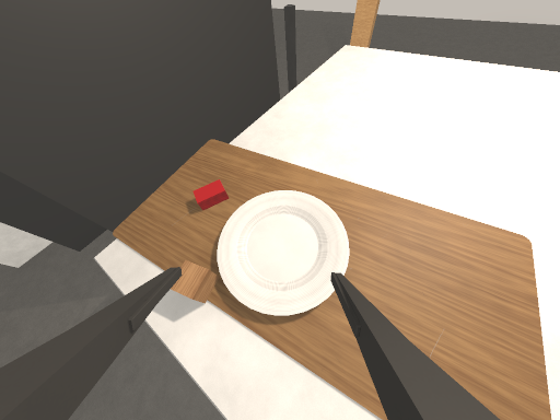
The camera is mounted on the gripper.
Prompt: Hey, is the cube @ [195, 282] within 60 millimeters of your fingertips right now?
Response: No

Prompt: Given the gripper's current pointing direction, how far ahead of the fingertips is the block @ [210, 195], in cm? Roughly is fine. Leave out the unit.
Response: 20

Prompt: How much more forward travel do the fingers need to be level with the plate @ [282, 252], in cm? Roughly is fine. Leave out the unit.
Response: 14

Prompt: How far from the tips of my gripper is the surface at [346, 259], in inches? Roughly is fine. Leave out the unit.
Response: 6

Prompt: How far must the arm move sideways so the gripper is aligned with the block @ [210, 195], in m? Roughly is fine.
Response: left: 0.09

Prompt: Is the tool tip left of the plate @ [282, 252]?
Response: Yes

